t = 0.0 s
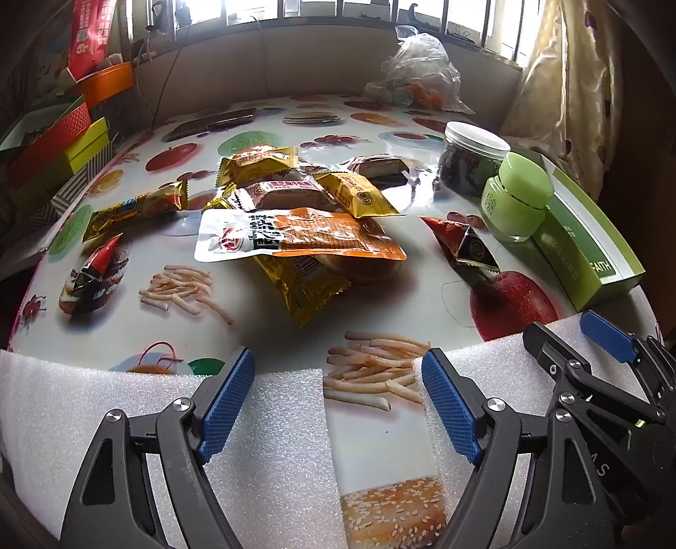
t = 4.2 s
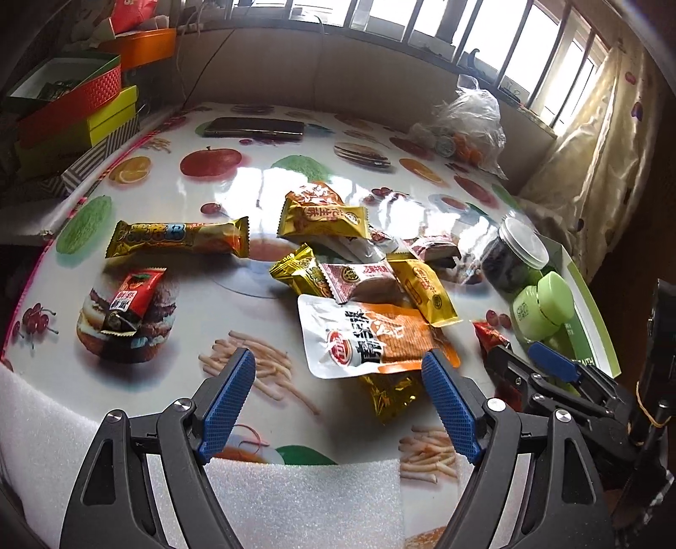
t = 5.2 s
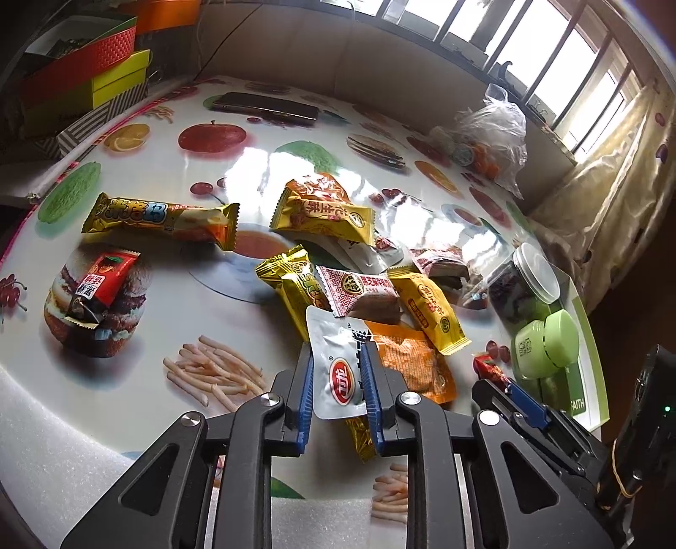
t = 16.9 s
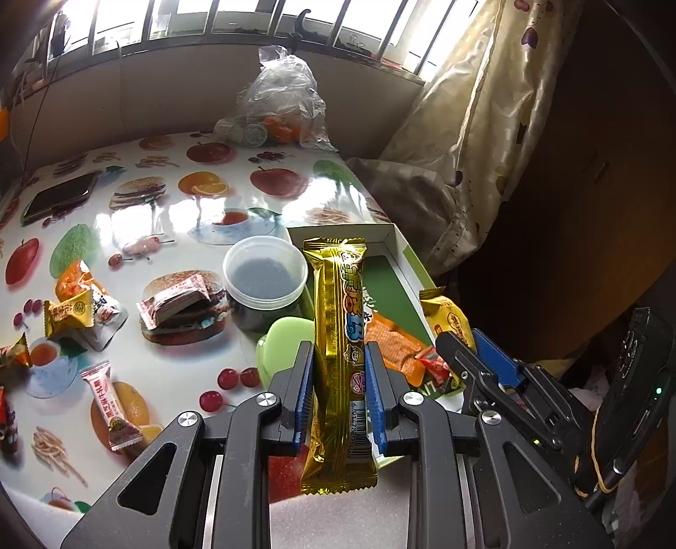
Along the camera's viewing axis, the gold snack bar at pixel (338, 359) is 10.8 cm out.
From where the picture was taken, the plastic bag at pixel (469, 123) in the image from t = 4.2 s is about 41.8 cm away.
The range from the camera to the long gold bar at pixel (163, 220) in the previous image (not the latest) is 14.5 cm.
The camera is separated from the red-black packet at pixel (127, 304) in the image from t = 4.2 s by 13.4 cm.
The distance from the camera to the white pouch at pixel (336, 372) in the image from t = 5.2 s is 11.2 cm.
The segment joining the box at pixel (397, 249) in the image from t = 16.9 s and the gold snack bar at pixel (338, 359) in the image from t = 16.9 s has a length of 25.0 cm.
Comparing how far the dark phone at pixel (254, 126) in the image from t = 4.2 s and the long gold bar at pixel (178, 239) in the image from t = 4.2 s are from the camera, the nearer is the long gold bar.
